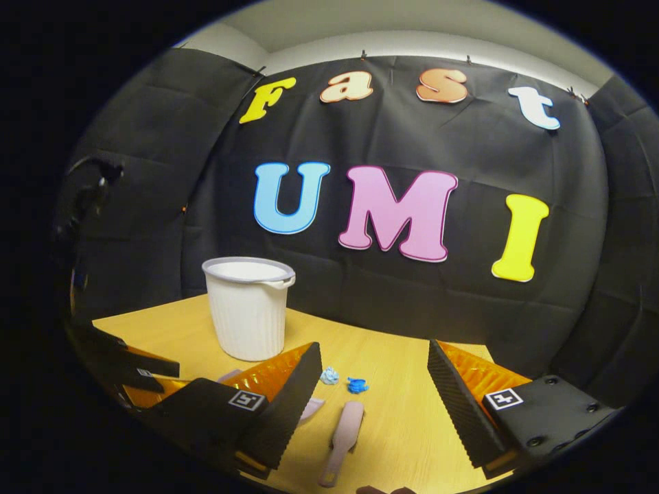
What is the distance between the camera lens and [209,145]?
83.7cm

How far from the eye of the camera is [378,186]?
603 mm

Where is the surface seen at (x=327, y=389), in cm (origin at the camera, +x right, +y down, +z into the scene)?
(-2.4, 35.4, 39.1)

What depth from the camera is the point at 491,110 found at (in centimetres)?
42.8

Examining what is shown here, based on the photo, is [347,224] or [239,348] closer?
[239,348]

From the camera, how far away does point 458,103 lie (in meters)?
0.474

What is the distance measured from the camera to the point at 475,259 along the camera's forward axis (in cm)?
50.0

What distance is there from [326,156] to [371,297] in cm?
54.1

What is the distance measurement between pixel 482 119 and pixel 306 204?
66.4cm

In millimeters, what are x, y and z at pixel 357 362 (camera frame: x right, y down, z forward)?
(59, 344, 500)

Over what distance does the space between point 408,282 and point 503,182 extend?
441 millimetres

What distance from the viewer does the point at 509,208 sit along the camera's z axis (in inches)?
17.47

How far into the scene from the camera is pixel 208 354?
1.456ft

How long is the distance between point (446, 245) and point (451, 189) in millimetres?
182

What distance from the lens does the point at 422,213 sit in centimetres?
55.4

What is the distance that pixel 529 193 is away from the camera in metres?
0.410

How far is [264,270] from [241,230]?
0.408 m

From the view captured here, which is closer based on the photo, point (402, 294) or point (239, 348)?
point (239, 348)

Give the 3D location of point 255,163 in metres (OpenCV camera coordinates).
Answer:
(-0.320, -0.382, 0.808)

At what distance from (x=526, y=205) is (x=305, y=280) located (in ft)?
2.487

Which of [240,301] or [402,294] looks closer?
[240,301]
